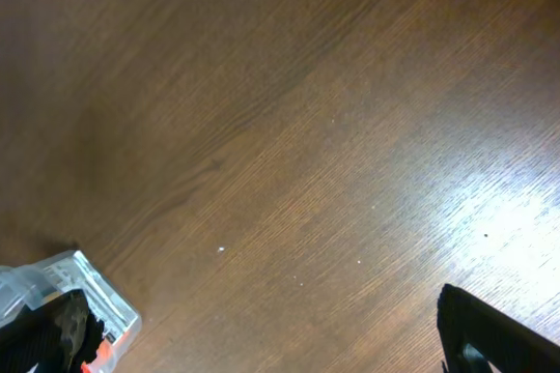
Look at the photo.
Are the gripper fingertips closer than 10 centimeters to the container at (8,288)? Nope.
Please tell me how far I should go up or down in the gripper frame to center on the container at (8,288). Down by 11.3 centimeters.
